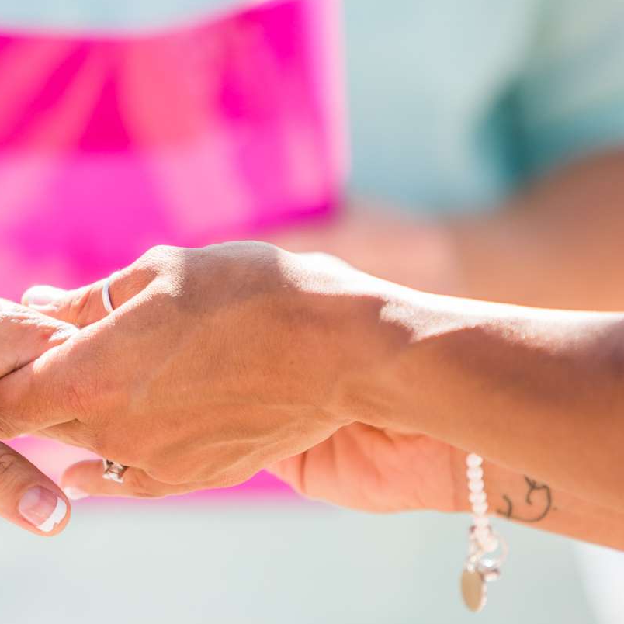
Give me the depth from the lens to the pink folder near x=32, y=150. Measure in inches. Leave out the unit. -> 40.8
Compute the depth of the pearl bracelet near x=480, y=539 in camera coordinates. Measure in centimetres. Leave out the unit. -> 92.9
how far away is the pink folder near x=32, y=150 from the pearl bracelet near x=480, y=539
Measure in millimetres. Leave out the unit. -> 248
